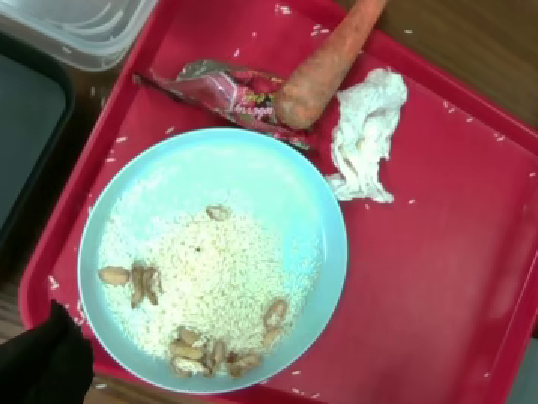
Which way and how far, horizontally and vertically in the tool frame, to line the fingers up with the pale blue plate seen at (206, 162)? Left by 8.1 centimeters / down by 7.4 centimeters.
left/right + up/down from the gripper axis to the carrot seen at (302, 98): Left by 1.4 centimeters / down by 3.1 centimeters.
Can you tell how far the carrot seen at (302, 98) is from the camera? 33.5 centimeters.
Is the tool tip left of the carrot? No.
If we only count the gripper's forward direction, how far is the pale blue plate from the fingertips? 23.7 centimeters.
